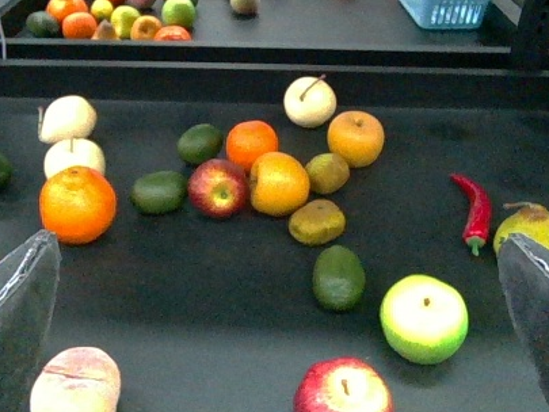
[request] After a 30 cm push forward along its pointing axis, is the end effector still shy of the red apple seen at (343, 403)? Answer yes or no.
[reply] no
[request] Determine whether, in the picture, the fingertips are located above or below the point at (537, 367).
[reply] above
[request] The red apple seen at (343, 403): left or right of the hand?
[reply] right
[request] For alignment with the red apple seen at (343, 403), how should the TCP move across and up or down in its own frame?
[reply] 8.3 cm to the right / 34.0 cm down
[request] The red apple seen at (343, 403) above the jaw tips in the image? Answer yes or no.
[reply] no
